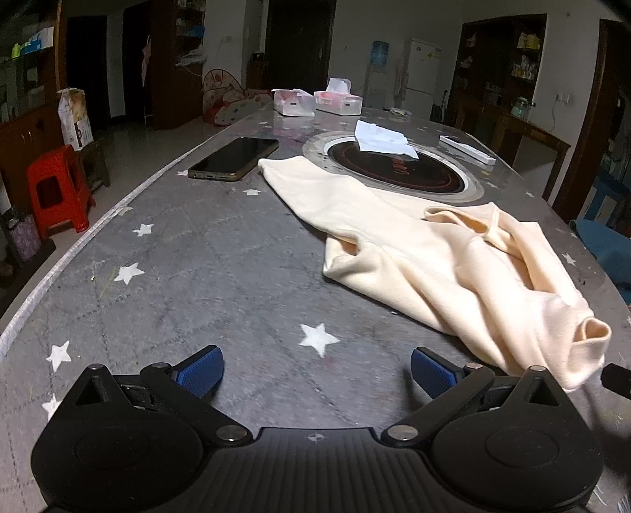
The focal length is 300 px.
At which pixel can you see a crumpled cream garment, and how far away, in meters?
(433, 257), 0.241 meters

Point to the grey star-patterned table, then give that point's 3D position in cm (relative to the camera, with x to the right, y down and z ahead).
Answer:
[197,253], at (-9.9, -2.0, 22.9)

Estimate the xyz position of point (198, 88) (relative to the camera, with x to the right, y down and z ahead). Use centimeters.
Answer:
(-164.3, -262.2, 319.9)

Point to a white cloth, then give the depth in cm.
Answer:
(382,136), 55.4 cm

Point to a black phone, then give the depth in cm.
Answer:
[235,158], 37.7 cm

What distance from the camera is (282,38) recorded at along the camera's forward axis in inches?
136.90

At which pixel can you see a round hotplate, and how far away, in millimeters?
[398, 170], 436 millimeters

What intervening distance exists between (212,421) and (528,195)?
0.641 meters

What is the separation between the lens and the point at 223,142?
466 millimetres

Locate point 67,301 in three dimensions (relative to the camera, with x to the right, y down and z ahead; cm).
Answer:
(-20.2, 1.9, 17.2)

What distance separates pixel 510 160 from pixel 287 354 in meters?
3.372

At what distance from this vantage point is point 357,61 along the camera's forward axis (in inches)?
146.29

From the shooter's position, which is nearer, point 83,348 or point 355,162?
point 83,348

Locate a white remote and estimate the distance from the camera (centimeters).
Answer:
[467, 149], 59.5 centimeters

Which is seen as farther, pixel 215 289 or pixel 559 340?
pixel 215 289

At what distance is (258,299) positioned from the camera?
19.9cm

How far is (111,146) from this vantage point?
259.4 centimetres

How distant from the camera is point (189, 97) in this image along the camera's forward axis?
121.98 inches

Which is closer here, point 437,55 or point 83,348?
point 83,348

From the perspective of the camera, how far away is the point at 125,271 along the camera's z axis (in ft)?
0.670

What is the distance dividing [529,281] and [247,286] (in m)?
0.259

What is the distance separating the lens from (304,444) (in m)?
0.057

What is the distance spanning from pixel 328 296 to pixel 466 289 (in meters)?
0.101
